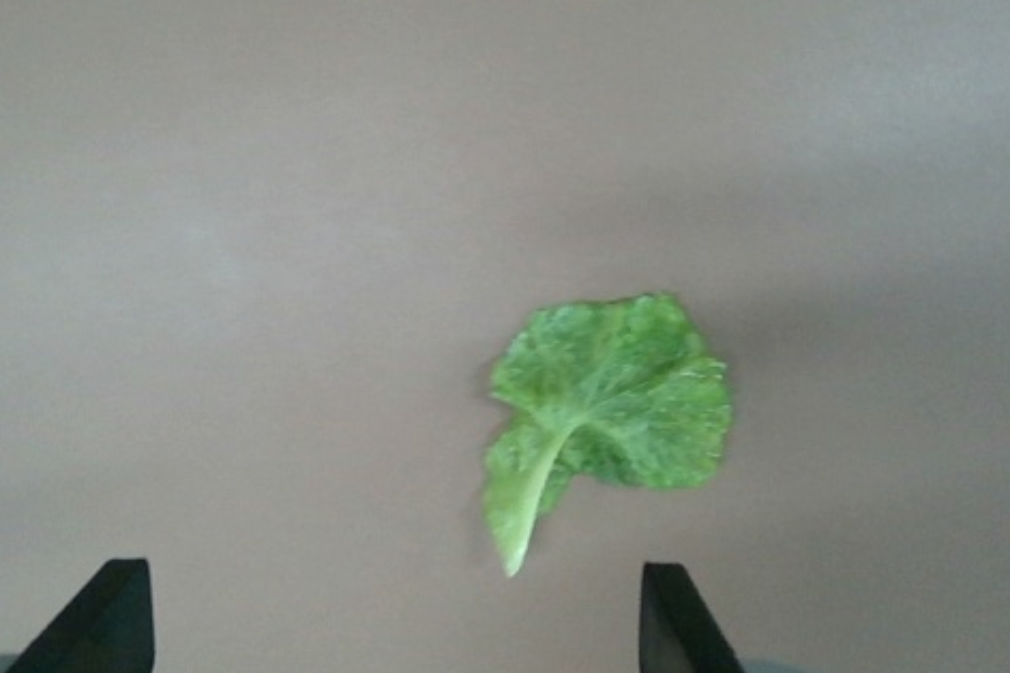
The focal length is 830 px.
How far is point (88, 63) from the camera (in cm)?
47.3
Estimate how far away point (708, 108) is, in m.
0.458
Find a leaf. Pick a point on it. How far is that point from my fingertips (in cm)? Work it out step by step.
Where the fingertips would meet: at (396, 610), depth ~ 16.4 cm
Leaf: at (616, 419), depth ~ 45.5 cm
Ahead = object depth - fingertip depth = 45.5 - 16.4 = 29.1 cm
Right of the fingertips ~ 10.2 cm
Down from the fingertips ~ 0.5 cm
Straight-line distance = sqrt(ahead**2 + right**2 + down**2) = sqrt(29.1**2 + 10.2**2 + 0.5**2) = 30.8 cm
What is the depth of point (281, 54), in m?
0.467
